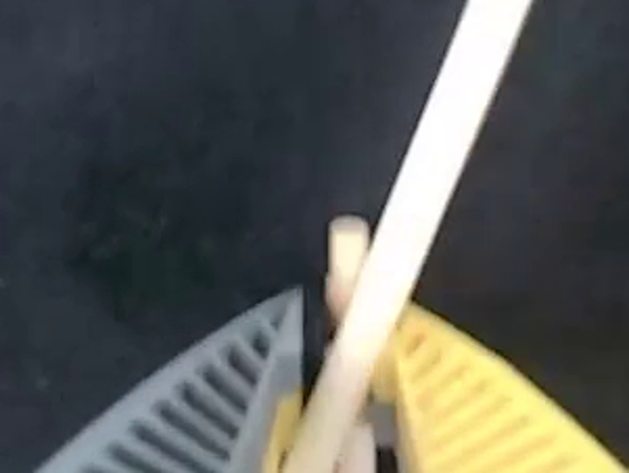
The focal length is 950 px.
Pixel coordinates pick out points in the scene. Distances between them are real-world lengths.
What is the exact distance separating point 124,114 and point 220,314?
0.031 m

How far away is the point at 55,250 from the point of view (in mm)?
129

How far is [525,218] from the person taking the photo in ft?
0.413

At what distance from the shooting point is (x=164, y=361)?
136mm

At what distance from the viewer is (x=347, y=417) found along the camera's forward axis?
123 millimetres

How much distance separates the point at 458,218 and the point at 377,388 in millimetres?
25

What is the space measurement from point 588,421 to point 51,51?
0.296 feet

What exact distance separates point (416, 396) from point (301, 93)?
4.0cm

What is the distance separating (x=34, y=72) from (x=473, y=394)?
66 mm

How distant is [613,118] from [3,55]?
0.251 ft

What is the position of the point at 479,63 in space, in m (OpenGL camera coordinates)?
(0.021, 0.022, -0.117)

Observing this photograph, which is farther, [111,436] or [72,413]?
[72,413]

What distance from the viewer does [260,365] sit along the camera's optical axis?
0.373 ft

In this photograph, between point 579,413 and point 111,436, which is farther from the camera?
point 579,413

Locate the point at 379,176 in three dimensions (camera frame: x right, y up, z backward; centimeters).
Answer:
(0.8, 0.8, -12.4)

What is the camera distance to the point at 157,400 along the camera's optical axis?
0.353 feet

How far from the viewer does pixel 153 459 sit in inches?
3.96

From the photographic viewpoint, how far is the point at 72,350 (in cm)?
13.5

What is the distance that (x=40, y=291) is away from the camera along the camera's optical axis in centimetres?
13.2

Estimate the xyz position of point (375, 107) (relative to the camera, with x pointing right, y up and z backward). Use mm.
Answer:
(8, 16, -120)
